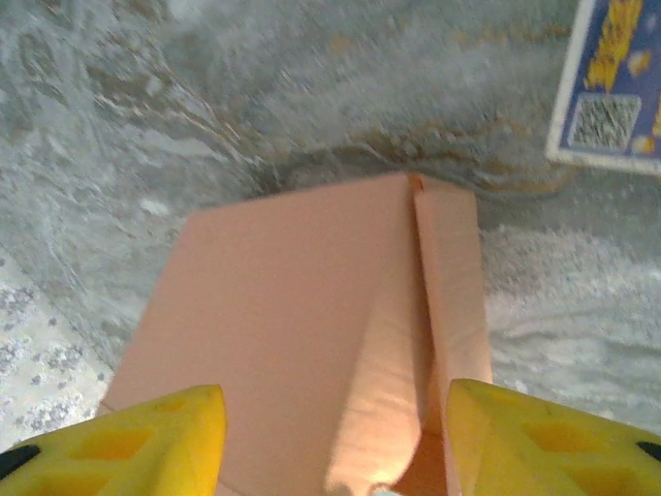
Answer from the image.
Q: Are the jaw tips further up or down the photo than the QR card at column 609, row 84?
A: The jaw tips are further down in the photo.
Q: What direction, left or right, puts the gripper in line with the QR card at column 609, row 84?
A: For the QR card at column 609, row 84, it's right.
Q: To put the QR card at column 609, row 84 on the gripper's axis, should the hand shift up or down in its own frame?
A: You'd move up.
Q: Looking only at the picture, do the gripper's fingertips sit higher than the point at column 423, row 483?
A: Yes.
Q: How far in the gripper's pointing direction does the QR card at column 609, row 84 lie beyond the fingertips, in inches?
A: That'd be 1.6 in.
